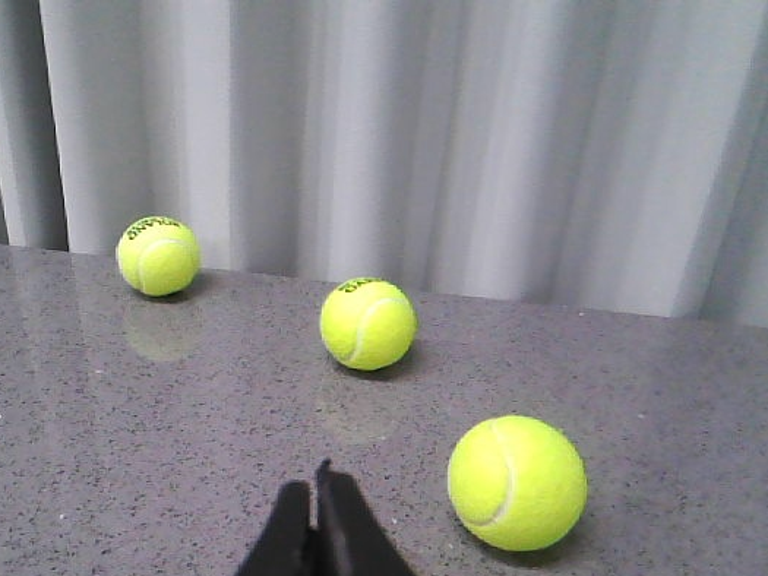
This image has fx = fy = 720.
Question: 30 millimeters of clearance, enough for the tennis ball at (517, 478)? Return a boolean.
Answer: false

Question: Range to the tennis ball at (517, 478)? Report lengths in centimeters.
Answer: approximately 34.3 centimeters

